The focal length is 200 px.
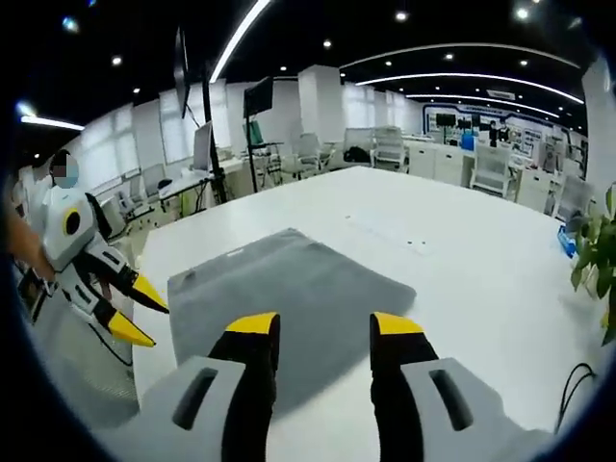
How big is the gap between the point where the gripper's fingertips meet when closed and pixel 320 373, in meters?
0.14

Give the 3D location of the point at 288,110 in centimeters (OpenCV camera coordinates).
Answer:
(-75.6, -286.1, 445.7)

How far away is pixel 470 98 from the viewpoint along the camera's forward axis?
4216 mm

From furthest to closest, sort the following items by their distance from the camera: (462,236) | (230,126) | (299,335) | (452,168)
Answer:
1. (230,126)
2. (452,168)
3. (462,236)
4. (299,335)

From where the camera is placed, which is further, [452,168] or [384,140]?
[384,140]

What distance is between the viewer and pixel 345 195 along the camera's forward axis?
0.75 m

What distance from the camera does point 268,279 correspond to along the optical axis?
367 millimetres

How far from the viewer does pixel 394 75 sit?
413.6 centimetres

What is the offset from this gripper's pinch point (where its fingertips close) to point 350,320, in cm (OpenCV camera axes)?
(3.5, 8.2, 14.1)

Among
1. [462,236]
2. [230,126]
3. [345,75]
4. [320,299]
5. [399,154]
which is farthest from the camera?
[345,75]

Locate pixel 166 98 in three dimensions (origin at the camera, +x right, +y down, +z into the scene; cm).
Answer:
(-324.0, -270.8, 279.2)

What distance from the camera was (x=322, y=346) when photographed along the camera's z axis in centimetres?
23.5

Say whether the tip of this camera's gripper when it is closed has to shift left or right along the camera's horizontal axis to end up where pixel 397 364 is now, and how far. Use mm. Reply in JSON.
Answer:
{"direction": "right", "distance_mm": 17}

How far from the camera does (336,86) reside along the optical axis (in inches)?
157.01

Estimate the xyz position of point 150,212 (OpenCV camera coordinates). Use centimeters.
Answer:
(-349.4, -27.4, 317.0)

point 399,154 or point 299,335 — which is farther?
point 399,154

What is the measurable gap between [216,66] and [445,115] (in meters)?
5.43

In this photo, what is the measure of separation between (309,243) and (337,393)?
1.097ft

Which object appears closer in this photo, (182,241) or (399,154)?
(182,241)

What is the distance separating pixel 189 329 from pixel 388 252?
40.8cm

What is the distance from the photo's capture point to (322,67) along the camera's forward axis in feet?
11.96

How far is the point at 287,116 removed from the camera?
448.8 cm

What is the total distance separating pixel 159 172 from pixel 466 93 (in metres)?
8.30

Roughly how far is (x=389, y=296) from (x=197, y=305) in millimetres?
336

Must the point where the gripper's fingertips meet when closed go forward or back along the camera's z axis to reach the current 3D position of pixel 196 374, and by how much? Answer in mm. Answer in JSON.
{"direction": "back", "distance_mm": 86}

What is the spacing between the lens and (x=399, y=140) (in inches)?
99.39

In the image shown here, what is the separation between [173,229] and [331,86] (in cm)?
468.6
